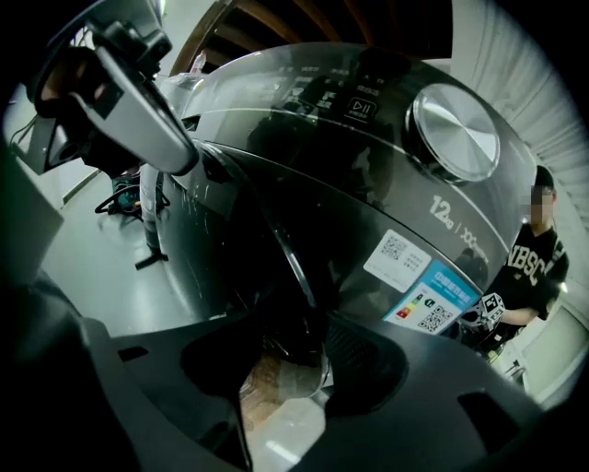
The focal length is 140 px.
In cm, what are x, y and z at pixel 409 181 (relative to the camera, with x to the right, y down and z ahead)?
(6.5, -3.4, 6.2)

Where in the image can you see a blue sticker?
(433, 299)

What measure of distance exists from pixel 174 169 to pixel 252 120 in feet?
0.255

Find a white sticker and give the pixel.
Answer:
(396,256)

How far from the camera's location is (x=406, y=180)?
63 millimetres

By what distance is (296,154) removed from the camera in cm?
8.8

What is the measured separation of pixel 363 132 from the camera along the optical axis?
6.6 cm

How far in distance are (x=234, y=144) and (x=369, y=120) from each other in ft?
0.375

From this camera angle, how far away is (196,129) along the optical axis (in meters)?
0.135

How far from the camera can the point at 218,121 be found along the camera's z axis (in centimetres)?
11.3

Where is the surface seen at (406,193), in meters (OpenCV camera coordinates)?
(0.063, -0.027, 0.064)

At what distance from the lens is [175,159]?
62 mm

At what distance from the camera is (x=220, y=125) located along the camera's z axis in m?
0.113

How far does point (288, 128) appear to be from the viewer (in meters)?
0.085
